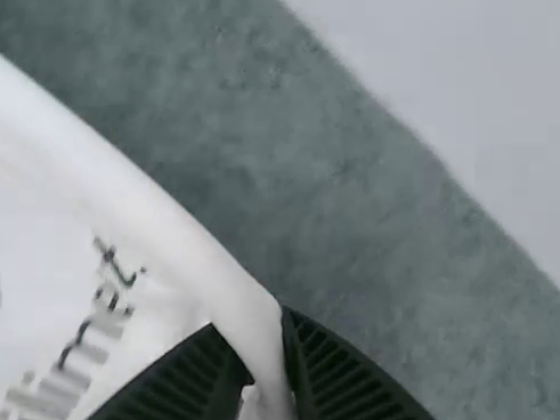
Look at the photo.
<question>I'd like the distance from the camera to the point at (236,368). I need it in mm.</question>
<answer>112 millimeters</answer>
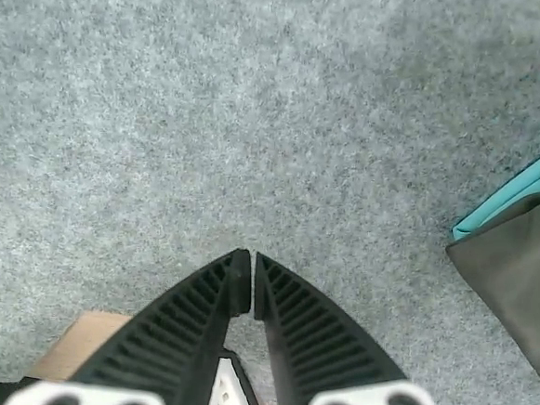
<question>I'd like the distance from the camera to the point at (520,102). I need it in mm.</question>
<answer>218 millimeters</answer>
